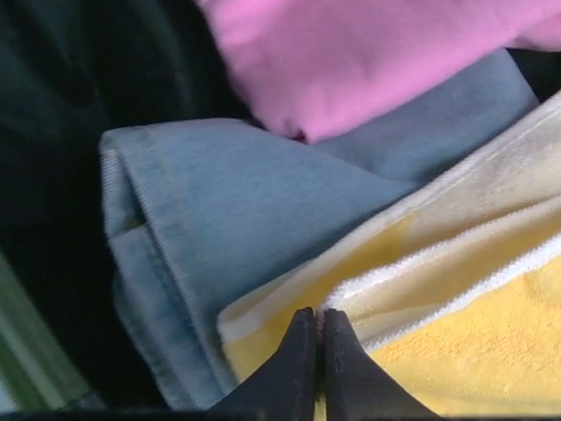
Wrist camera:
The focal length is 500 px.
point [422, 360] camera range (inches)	6.4
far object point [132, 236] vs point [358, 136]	point [358, 136]
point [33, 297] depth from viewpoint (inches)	7.5
